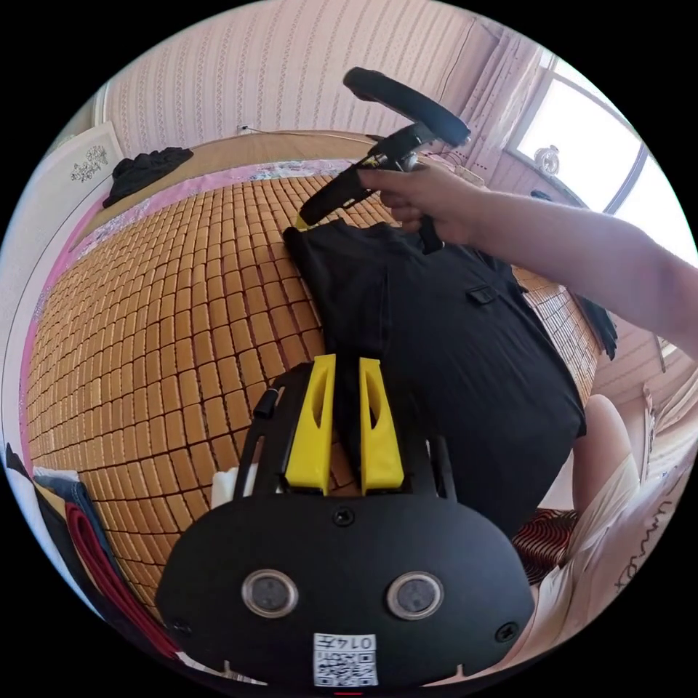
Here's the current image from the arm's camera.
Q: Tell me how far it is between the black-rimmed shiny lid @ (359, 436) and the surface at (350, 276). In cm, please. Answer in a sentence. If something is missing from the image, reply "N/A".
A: N/A
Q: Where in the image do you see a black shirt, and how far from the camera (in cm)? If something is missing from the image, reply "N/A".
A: (443, 342), 27.0 cm
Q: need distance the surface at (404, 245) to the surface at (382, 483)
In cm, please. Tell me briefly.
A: Somewhere around 38.0 cm.
